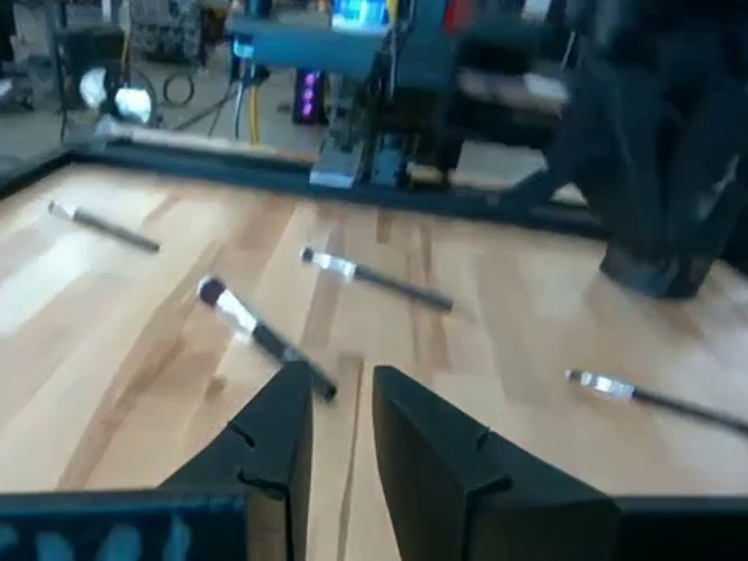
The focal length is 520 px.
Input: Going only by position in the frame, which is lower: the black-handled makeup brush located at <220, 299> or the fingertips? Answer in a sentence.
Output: The fingertips are lower in the frame.
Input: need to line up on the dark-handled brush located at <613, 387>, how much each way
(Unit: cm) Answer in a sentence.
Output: You'd go 19.2 centimeters right and 11.6 centimeters down.
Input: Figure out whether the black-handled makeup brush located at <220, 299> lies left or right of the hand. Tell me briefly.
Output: Going by the photo, left.
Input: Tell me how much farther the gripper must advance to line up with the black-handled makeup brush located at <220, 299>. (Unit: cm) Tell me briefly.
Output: Approximately 25.9 centimeters.
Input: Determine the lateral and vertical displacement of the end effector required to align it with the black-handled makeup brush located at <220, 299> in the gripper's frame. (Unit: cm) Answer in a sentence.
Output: Move 7.0 centimeters left and 7.7 centimeters down.
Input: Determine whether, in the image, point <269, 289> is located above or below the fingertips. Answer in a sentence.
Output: Point <269, 289> appears above the fingertips in the image.
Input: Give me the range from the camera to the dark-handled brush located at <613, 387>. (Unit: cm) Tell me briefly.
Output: Depth: 33.7 centimeters.
